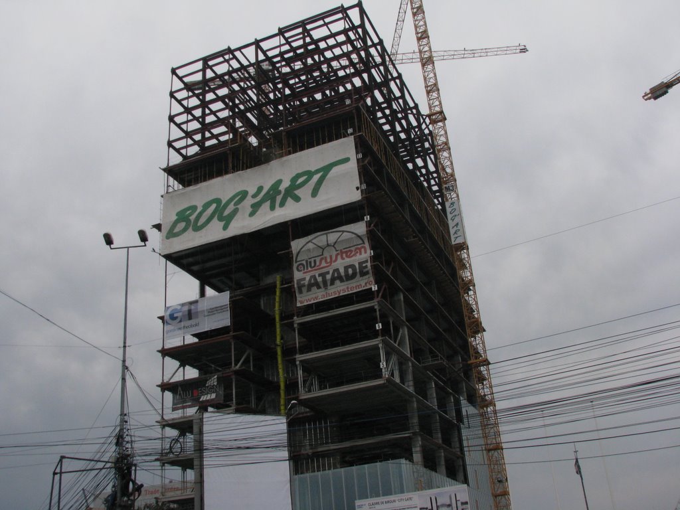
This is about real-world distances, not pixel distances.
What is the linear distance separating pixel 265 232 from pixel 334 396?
20.8 m

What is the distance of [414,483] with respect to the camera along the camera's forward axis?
57.2 metres

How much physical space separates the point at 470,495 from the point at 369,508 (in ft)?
46.6

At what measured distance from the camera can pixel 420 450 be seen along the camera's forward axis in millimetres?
64688

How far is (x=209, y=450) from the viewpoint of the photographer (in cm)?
5438

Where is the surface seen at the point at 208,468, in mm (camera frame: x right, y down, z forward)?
(-9691, 15696, 54219)

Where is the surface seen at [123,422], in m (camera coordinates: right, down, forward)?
(-11.79, 9.14, 40.22)

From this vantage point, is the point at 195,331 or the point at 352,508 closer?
the point at 352,508

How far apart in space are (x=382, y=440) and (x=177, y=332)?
23618mm

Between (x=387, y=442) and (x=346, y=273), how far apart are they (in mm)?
15681

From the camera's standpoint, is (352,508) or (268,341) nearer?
(352,508)

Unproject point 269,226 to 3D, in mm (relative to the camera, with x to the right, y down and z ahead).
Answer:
(-6810, -2808, 71688)

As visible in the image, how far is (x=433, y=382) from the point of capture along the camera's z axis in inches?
3059

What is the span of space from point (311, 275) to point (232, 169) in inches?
736

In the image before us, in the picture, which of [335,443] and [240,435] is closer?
[240,435]

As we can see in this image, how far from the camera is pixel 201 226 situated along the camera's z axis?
74.9 meters

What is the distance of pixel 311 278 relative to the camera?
220 feet

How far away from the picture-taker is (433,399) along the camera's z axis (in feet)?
244

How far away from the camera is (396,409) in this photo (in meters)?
70.1

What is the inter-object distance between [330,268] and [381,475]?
19299 millimetres

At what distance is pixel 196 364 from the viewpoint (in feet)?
252
